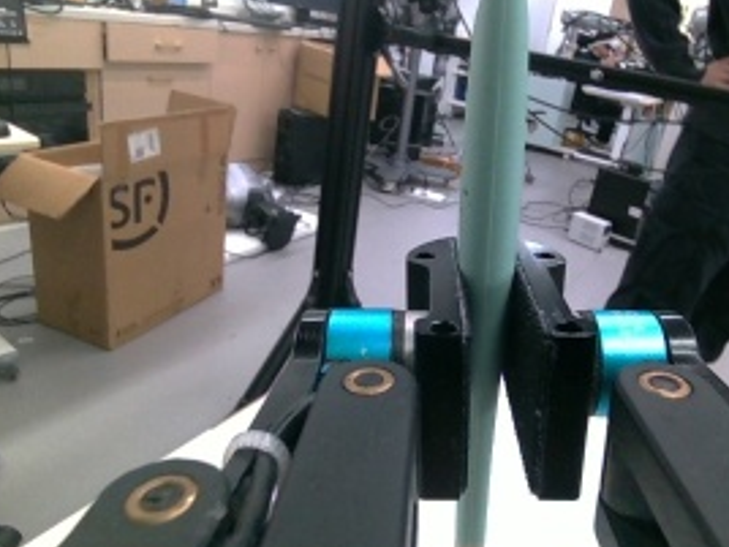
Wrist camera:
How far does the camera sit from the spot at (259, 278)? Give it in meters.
2.32
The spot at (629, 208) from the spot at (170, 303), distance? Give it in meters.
2.32
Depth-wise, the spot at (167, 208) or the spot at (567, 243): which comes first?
spot at (167, 208)
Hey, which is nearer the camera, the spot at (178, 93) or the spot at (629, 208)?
spot at (178, 93)
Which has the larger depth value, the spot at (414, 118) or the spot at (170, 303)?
spot at (414, 118)
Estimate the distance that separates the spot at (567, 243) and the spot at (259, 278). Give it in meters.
1.67
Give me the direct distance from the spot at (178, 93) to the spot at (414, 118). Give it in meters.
2.35
